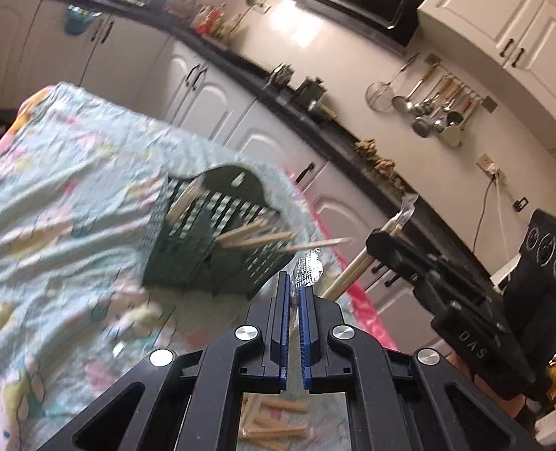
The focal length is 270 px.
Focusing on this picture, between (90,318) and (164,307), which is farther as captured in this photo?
(164,307)

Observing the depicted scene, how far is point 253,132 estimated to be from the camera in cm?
99.7

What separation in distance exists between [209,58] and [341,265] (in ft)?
3.49

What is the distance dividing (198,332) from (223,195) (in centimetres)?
17.4

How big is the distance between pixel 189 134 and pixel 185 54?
2.719 ft

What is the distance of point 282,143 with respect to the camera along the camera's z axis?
939mm

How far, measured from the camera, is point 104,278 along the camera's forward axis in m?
0.27

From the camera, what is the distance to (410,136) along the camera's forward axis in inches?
46.64

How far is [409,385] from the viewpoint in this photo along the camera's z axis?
0.202ft

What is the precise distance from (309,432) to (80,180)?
0.48m

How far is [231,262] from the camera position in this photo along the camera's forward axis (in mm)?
329

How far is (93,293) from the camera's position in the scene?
246 mm

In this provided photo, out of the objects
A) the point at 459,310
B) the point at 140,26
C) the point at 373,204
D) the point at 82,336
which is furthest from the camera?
the point at 140,26

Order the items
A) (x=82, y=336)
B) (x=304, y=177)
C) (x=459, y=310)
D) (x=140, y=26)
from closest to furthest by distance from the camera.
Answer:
(x=459, y=310) < (x=82, y=336) < (x=304, y=177) < (x=140, y=26)

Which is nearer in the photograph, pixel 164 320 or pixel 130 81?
pixel 164 320

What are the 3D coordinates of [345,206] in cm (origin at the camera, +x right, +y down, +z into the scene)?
(21.7, -6.1, 85.3)

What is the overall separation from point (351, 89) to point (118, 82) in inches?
51.99

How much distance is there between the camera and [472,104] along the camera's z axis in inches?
38.53

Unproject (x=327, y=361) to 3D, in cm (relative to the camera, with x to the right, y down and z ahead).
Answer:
(1.4, 4.0, 7.2)

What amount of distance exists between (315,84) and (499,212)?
3.764 feet

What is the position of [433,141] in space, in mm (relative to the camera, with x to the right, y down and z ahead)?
(758, -408, 1128)

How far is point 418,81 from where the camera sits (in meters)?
1.10

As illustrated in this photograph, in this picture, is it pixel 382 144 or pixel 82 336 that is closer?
pixel 82 336
